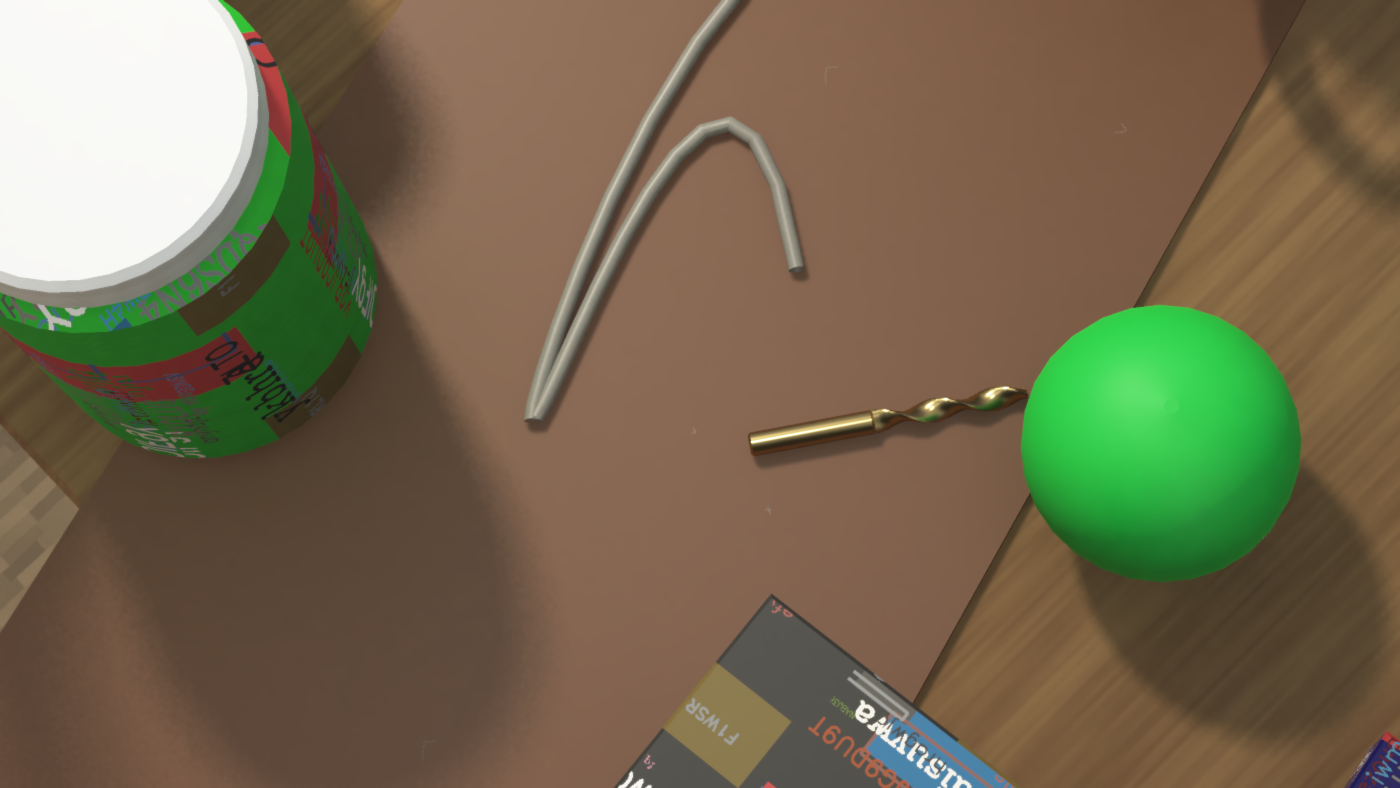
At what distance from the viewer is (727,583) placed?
0.73m

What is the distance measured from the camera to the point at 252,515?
0.74 m

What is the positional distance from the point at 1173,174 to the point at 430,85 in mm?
198

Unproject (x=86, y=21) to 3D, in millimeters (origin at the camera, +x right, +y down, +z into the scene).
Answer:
(-135, -82, 639)

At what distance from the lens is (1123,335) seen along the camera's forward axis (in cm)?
68.1

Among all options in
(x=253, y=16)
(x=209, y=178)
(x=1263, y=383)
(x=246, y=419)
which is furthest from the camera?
(x=253, y=16)

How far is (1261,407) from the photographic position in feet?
2.21

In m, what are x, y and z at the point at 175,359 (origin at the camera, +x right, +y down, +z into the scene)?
(-0.121, -0.008, 0.666)

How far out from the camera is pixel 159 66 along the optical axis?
63.5 cm

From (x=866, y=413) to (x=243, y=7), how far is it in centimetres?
20.6

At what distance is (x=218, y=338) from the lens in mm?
666

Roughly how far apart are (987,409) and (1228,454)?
0.275ft

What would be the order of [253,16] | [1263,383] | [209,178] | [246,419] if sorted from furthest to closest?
[253,16] > [246,419] > [1263,383] > [209,178]

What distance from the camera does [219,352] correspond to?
674 millimetres

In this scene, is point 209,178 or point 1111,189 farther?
point 1111,189

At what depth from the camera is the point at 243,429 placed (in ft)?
2.38

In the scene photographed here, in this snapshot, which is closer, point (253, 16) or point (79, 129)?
point (79, 129)

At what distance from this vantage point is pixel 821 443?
0.74 m

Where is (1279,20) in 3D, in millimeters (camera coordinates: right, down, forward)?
(153, -98, 762)

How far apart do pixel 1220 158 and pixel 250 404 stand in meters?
0.26

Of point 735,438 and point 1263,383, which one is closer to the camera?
point 1263,383

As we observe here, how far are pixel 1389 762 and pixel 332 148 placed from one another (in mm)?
315

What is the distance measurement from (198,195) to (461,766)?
6.85 inches
